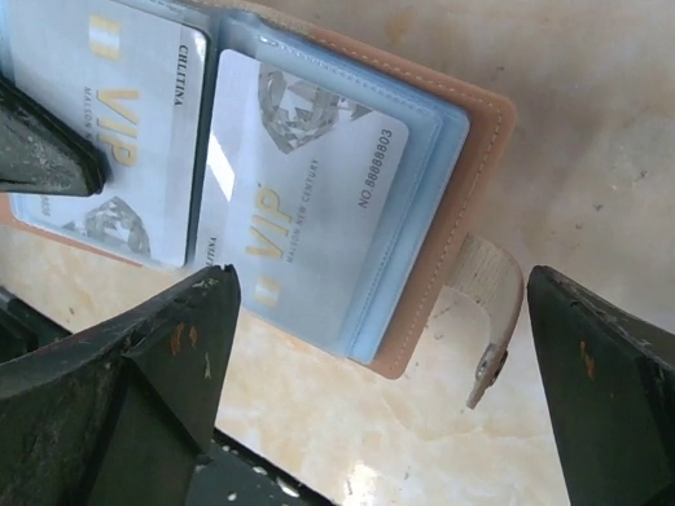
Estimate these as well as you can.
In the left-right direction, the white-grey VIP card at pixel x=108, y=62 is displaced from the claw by 72 mm to the left.
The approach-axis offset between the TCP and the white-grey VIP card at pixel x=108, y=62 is 43 mm.
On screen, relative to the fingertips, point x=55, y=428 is lower.
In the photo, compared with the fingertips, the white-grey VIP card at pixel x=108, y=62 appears higher.
